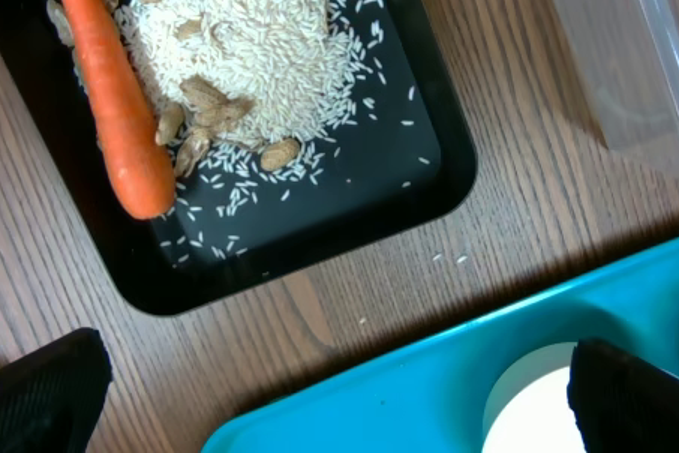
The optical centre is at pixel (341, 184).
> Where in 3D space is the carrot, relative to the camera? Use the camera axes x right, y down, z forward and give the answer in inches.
(-3.9, -0.5, 9.4)
